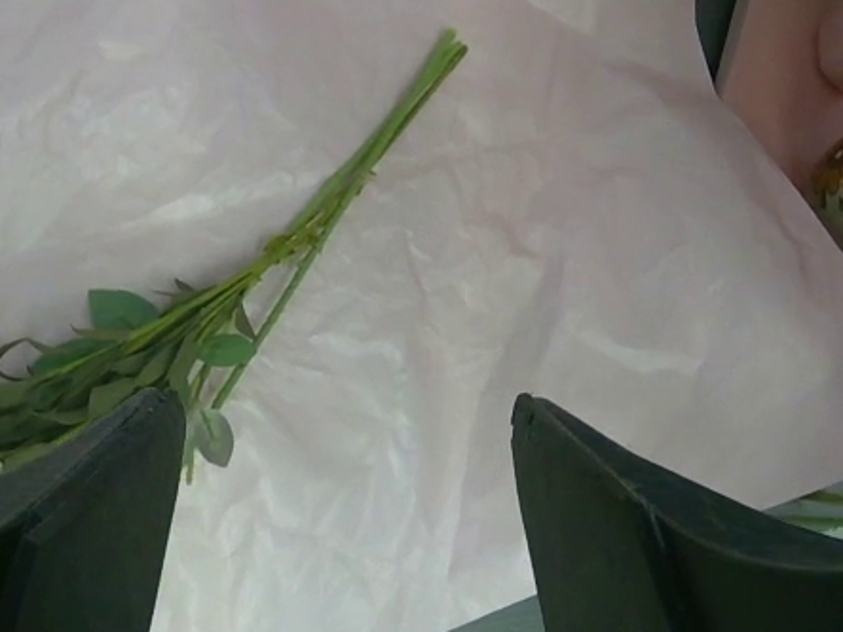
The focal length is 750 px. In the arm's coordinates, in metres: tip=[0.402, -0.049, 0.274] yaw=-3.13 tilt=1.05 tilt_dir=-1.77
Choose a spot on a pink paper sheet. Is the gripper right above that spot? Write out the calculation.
Pink paper sheet: at (50, 78)
Where the gripper would land: (178, 414)
Offset right in the image ≈ -0.069 m
Offset up in the image ≈ 0.166 m
Image right, in the arm's axes = (cos(yaw), sin(yaw)) = (cos(-3.13), sin(-3.13)) = (-1.000, -0.012)
Image up, in the arm's axes = (-sin(yaw), cos(yaw)) = (0.012, -1.000)
Move = offset right × image right + offset up × image up = -0.069 × (-1.000, -0.012) + 0.166 × (0.012, -1.000) = (0.071, -0.165) m
Target = tip + move = (0.402, -0.049) + (0.071, -0.165) = (0.473, -0.214) m
Length of the move = √(0.071² + (-0.165)²) = 0.180 m
Lined up (within 0.02 m)? 0.180 ≥ 0.02, so no
